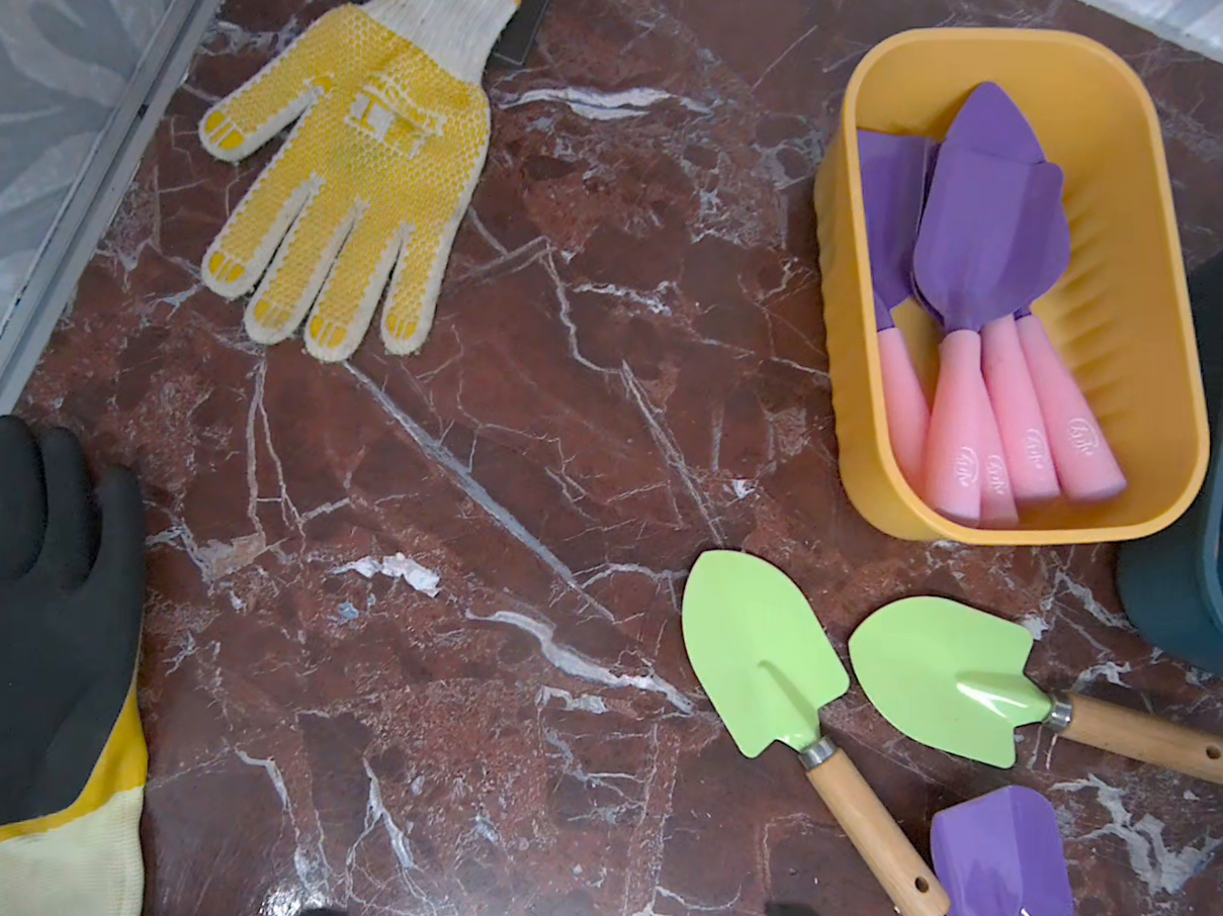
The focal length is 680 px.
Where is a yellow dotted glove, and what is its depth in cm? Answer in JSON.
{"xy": [352, 208], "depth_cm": 37.2}
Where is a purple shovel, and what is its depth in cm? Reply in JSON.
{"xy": [993, 840], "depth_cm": 34.2}
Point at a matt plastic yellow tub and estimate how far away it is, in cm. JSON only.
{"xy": [1115, 313], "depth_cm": 36.1}
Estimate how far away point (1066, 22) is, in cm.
42.6
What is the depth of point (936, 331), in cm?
38.6
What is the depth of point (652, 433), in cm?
37.4
